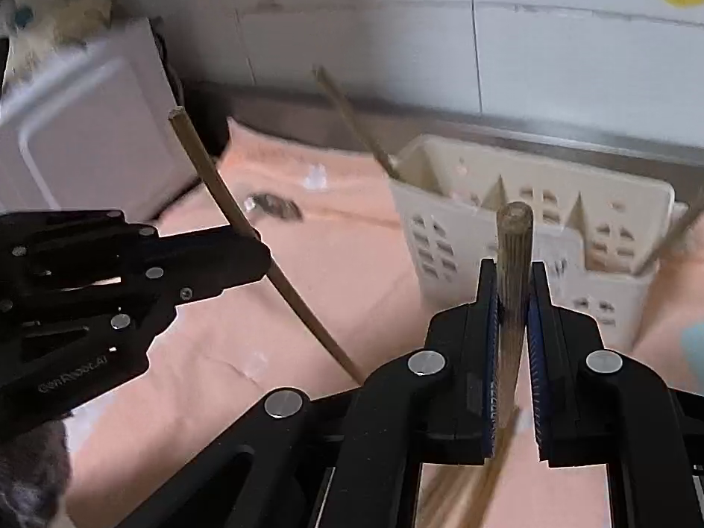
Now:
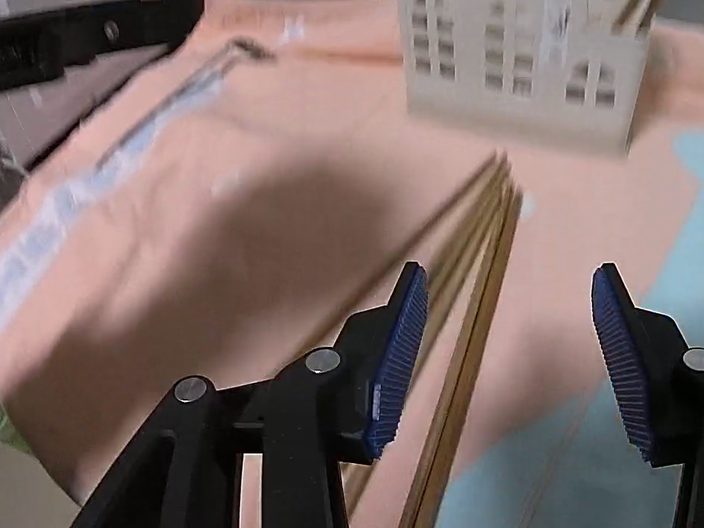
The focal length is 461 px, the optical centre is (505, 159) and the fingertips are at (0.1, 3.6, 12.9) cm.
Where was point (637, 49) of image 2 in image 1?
[639, 287]
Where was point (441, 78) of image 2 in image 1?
[448, 283]
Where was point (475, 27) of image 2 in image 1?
[472, 257]
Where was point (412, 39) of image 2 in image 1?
[416, 249]
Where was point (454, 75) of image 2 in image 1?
[459, 285]
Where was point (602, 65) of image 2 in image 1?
[602, 302]
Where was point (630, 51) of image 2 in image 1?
[631, 290]
